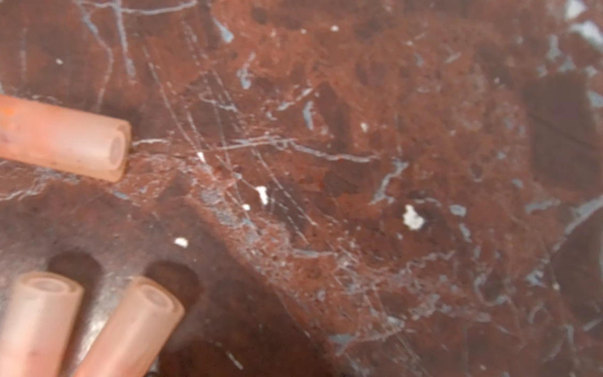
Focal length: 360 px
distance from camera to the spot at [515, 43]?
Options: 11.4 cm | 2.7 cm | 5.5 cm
11.4 cm
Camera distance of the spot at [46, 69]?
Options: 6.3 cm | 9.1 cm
9.1 cm
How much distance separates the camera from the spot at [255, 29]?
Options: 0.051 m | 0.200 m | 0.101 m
0.101 m
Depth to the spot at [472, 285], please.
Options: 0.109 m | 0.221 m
0.109 m
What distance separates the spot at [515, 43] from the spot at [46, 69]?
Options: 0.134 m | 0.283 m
0.134 m
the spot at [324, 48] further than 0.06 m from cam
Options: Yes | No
Yes
